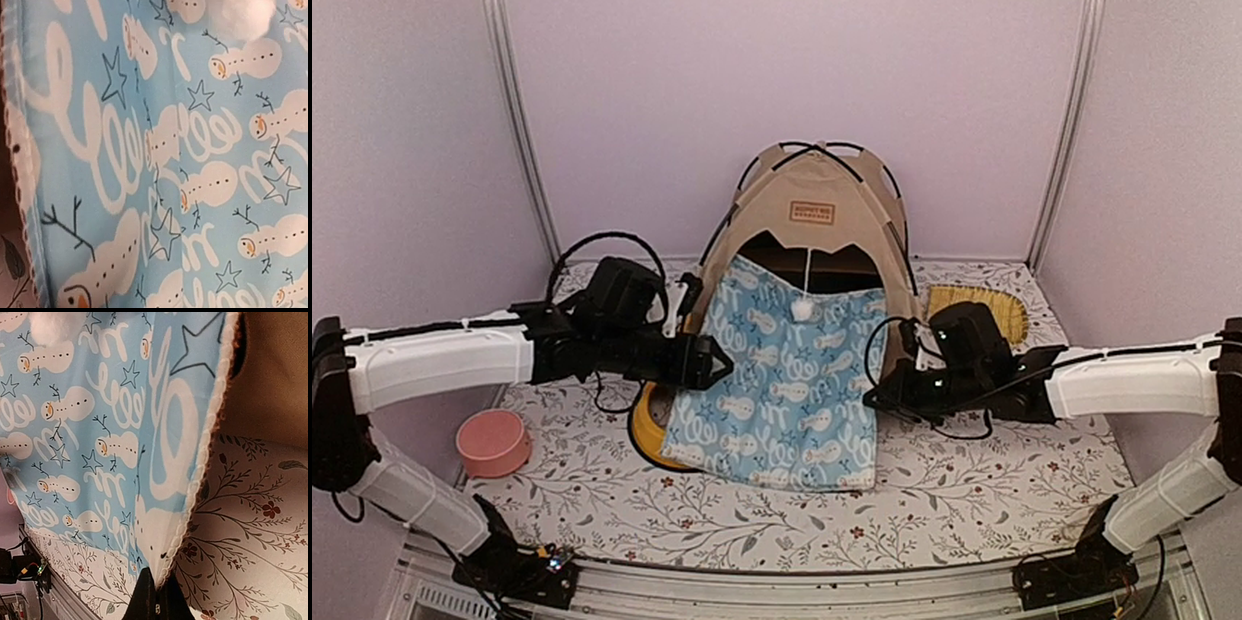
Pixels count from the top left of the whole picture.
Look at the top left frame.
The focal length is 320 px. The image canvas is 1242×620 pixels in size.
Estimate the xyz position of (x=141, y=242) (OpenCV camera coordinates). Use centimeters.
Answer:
(-0.5, 3.9, 13.6)

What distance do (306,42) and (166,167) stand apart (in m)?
0.159

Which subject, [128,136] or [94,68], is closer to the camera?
[94,68]

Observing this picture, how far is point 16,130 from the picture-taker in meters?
0.073

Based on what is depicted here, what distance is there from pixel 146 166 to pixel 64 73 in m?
0.075

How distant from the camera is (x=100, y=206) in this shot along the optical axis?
98 millimetres

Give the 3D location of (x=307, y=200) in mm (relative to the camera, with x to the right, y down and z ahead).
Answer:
(120, 36, 225)

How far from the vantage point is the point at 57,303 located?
76 mm

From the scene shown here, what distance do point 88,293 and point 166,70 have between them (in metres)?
0.155

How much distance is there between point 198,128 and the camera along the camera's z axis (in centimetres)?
23.0

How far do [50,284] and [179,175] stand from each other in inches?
5.71

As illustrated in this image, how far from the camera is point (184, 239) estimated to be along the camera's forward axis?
0.691ft

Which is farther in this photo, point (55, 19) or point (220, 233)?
point (220, 233)

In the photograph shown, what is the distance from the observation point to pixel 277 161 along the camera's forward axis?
0.755 ft

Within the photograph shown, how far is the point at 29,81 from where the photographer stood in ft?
0.245

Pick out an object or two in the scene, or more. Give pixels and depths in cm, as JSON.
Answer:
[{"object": "white pom-pom", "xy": [241, 9], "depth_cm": 22.4}, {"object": "blue snowman mat", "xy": [186, 184], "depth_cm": 22.2}]

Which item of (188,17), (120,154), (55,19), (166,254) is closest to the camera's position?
(55,19)

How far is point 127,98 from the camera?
0.125 meters
